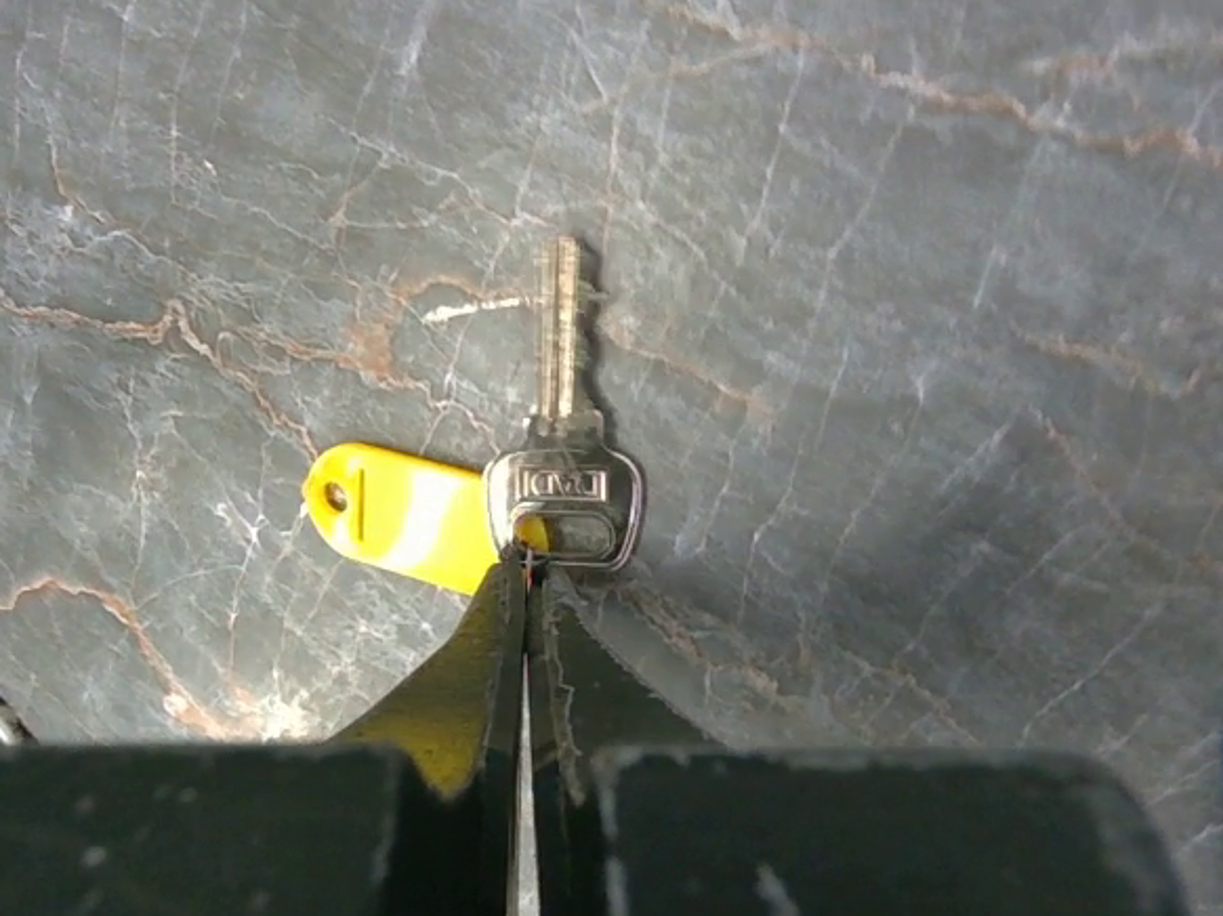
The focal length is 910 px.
Input: Along the viewing direction, how far away is the yellow-tagged key (inches)? No need to be exact.
Output: 6
Input: For a 0.4 inches opening, is the yellow-tagged key narrow enough?
Output: no
